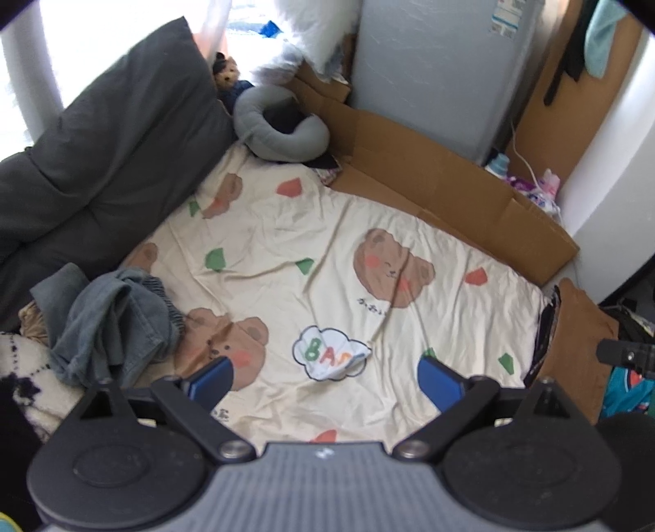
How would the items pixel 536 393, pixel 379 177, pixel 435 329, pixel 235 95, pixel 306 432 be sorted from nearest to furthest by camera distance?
pixel 536 393
pixel 306 432
pixel 435 329
pixel 235 95
pixel 379 177

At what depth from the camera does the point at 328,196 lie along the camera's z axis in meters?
0.846

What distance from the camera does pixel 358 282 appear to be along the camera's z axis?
2.308ft

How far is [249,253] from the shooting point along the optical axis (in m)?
0.714

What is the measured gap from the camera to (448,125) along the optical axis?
710mm

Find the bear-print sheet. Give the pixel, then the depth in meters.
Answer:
[327, 254], 0.736 meters

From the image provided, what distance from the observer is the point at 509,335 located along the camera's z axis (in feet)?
2.142

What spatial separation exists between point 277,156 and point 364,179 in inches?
12.25

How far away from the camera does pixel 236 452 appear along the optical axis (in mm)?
57

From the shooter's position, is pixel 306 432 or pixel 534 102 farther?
pixel 534 102

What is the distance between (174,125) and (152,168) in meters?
0.124

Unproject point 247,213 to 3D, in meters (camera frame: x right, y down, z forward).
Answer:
(-0.205, -0.181, 0.772)

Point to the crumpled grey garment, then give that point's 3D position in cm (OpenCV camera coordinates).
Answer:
(110,319), at (-37.9, 7.0, 43.1)

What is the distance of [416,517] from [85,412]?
9.4 cm

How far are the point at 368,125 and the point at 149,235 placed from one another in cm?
72.3

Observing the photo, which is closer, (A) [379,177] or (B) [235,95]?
(B) [235,95]

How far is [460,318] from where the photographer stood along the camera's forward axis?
0.672 m

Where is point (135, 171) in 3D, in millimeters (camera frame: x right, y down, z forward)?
(-464, -267, 593)

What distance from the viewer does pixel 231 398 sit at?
52.7 centimetres
